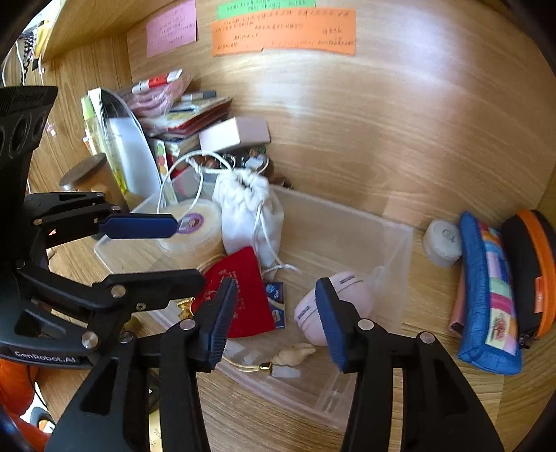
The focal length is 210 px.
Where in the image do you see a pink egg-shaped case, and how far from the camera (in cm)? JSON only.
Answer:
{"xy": [356, 295], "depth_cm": 13.4}

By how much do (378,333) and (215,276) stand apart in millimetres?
142

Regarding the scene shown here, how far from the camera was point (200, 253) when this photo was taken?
17.7cm

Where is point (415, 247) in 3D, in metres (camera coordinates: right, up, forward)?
(0.190, -0.021, 0.244)

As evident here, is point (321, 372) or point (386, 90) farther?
point (386, 90)

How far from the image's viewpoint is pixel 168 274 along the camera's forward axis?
0.307 feet

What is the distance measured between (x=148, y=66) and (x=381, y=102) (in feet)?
1.43

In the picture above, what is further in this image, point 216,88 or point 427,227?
point 216,88

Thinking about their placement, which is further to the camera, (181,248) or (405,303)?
(405,303)

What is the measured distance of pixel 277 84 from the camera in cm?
23.9

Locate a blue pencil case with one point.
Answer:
[490, 296]

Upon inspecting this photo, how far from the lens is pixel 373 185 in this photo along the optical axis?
0.27 m

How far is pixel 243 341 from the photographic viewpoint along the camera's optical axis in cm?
17.4

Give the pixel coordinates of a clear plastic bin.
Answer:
(400, 250)

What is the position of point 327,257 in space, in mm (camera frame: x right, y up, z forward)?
(59, -29, 235)

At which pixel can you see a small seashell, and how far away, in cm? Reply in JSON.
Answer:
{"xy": [295, 355], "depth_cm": 15.9}

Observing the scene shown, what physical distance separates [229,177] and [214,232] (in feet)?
0.16

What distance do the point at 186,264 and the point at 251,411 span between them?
0.14 metres

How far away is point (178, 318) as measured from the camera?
0.19 m

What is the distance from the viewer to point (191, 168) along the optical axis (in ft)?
0.81

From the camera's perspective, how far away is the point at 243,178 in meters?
0.18
